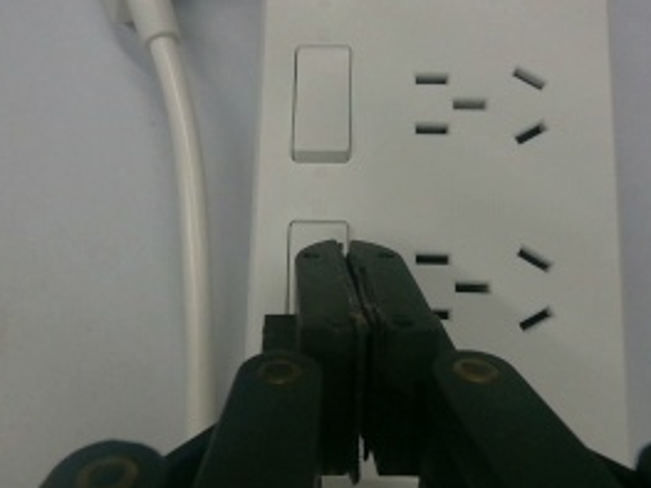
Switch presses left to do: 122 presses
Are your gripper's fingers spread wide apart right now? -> No, the fingers are closed together.
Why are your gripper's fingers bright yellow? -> They aren't bright yellow; the gripper's fingers are dark, close to black.
How far is the spot at pixel (33,355) to the socket at (478,286)? Answer in centimetres. -> approx. 12.3 cm
please estimate depth for the spot at pixel (582,209)
Answer in centimetres. -> approx. 12.7 cm
Report the depth value at the spot at pixel (518,224). Answer in centimetres. -> approx. 12.7 cm
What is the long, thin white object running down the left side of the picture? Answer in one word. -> Cable
What's the range from the camera to the socket at (478,286)? Answer in centimetres. -> approx. 12.6 cm
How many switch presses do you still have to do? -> 122 presses
